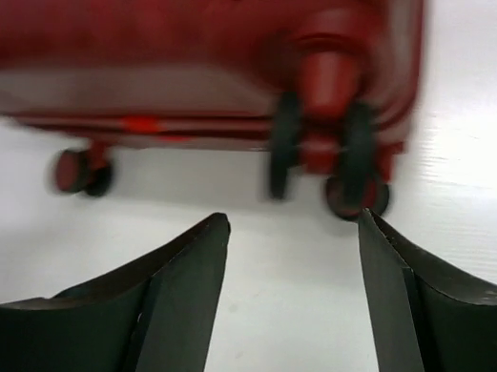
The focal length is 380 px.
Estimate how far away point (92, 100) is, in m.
0.259
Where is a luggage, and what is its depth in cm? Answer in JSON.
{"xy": [278, 46], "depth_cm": 16.8}
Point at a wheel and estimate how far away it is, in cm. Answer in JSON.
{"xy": [283, 139], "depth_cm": 16.3}
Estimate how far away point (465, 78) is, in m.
0.364
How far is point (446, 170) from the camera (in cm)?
35.3
